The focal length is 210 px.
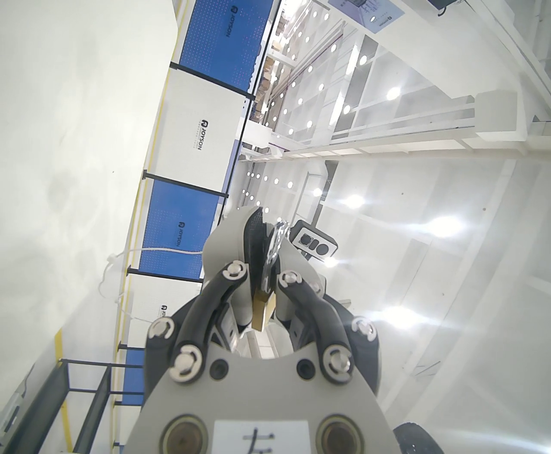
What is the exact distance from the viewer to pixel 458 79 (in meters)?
3.09

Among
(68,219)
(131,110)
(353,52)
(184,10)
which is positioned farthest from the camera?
(353,52)

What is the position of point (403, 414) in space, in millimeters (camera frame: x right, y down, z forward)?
(4141, 5757, 5781)

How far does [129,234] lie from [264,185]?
787.8 cm

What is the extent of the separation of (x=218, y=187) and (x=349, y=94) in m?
7.27

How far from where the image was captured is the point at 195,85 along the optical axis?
2.52 metres

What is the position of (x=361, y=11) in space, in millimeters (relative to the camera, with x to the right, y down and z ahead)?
(1235, -2839, 2479)

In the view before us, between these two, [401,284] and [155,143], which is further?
[401,284]

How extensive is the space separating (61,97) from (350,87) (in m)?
9.38

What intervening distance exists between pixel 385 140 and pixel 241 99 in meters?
5.26

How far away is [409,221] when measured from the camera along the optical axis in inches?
250.94

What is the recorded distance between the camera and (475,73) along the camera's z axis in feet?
9.32

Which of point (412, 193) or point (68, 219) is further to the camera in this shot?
point (412, 193)

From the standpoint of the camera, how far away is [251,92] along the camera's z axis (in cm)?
268.2

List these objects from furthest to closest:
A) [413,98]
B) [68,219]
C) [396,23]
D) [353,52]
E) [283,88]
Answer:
[283,88], [353,52], [413,98], [396,23], [68,219]

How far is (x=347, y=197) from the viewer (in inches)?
315.67

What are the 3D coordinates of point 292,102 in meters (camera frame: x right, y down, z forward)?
(1.102, -5.513, 9.024)

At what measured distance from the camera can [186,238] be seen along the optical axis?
311.5cm

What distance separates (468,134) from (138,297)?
758.0 centimetres

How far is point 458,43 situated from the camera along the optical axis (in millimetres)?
2477

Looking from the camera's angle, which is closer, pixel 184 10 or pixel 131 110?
pixel 131 110

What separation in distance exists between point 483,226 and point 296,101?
8.15 m

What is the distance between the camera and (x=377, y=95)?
6.51 m
